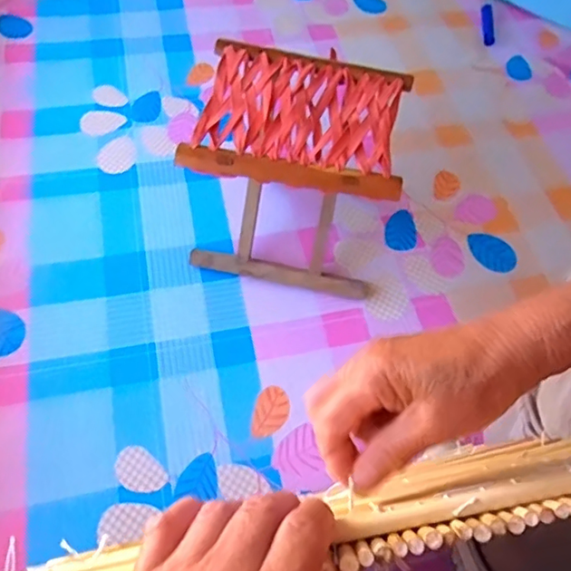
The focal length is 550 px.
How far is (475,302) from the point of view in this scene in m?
0.852

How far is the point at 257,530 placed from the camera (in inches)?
8.79

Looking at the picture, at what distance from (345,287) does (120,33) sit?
0.700m

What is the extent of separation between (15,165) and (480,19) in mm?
974

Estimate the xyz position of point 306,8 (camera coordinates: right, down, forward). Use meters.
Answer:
(0.046, -0.598, 1.188)

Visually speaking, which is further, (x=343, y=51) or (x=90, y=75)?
(x=343, y=51)

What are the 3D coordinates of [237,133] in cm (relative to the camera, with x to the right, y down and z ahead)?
(-6.0, -19.2, 69.5)

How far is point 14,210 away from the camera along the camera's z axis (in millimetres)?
889

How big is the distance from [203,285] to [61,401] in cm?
26.2

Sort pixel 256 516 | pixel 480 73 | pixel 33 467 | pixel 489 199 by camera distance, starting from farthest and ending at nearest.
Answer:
pixel 480 73
pixel 489 199
pixel 33 467
pixel 256 516

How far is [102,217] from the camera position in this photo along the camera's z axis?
90.2 cm

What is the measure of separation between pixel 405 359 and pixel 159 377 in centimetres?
57.0

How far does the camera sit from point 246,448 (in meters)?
0.742

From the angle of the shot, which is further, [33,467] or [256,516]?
[33,467]

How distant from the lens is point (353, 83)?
75.2cm

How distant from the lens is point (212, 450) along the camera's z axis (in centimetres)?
73.6

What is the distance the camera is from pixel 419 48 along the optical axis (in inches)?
44.49

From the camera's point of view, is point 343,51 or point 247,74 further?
point 343,51

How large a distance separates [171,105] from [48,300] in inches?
17.22

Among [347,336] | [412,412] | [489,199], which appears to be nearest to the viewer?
[412,412]

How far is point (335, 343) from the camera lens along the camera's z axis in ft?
2.718

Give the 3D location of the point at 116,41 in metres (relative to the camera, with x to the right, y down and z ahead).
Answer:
(-0.333, -0.481, 1.082)

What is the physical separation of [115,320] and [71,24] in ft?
2.184
